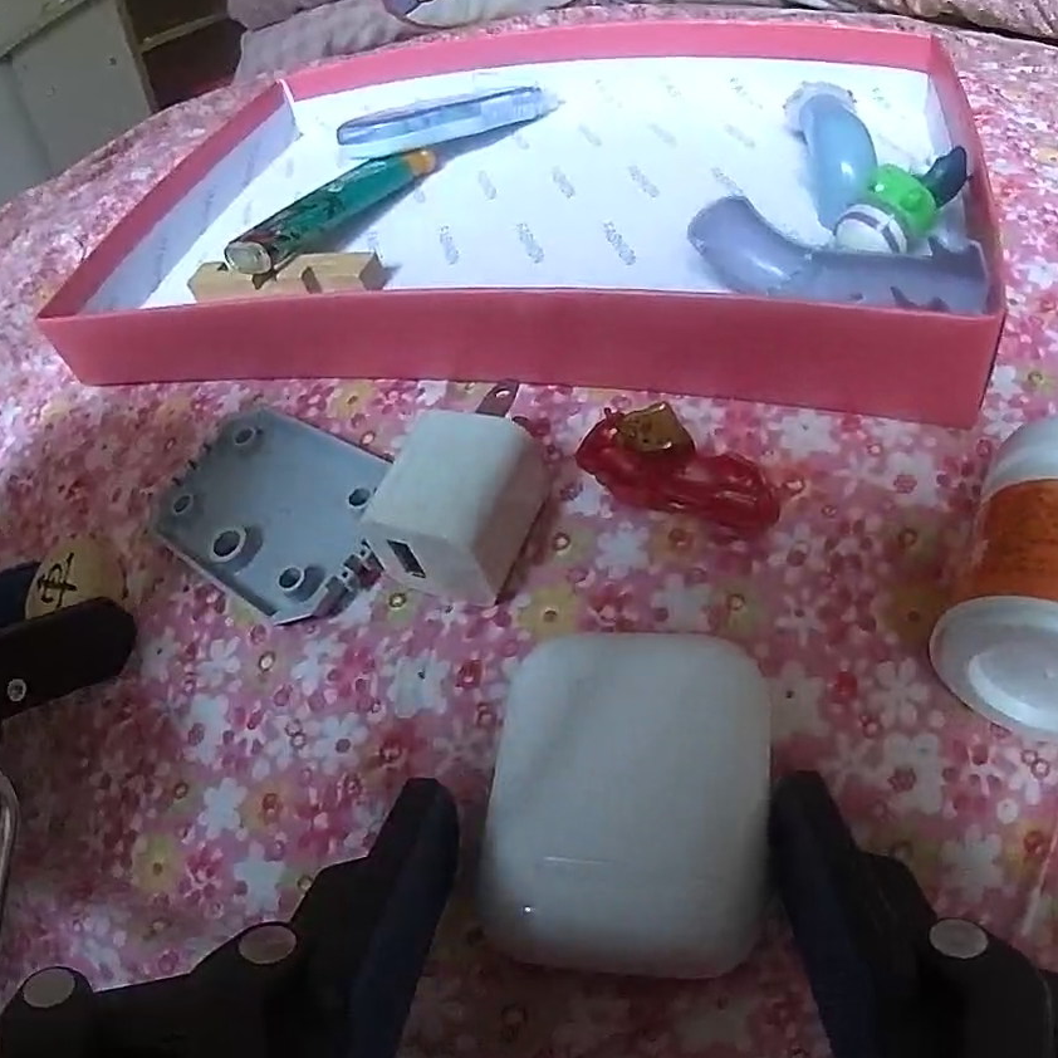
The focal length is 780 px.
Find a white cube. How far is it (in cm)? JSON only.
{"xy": [451, 514], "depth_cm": 13.4}
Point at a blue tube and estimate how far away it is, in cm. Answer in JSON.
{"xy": [744, 246], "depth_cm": 17.0}
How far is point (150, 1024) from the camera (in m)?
0.064
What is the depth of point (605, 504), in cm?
15.9
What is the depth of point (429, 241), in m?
0.217
